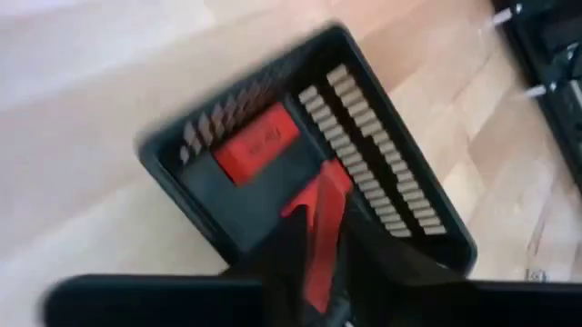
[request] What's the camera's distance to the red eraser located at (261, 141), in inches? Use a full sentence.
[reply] In this image, the depth of the red eraser located at (261, 141) is roughly 6.4 inches.
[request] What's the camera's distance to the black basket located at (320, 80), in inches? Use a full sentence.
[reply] In this image, the depth of the black basket located at (320, 80) is roughly 6.5 inches.
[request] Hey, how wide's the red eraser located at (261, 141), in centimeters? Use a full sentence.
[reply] Width-wise, the red eraser located at (261, 141) comes in at 2.2 centimeters.
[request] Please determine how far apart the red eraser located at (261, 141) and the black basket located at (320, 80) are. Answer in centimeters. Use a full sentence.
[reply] The distance of the red eraser located at (261, 141) from the black basket located at (320, 80) is about 4.8 centimeters.
